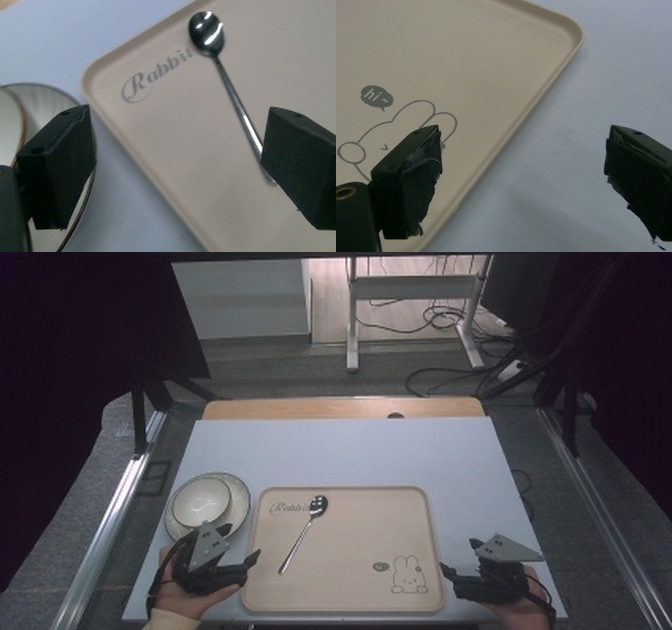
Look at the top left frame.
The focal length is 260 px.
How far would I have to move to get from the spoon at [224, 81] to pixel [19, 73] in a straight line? 23 centimeters or so.
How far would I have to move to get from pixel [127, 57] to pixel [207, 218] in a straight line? 18 centimeters or so.
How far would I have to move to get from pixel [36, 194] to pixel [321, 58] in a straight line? 26 centimeters or so.
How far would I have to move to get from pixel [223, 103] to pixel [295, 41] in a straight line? 10 centimeters or so.
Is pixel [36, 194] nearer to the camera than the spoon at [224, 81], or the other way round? Pixel [36, 194], I think.
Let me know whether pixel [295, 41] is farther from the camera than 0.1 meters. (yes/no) yes
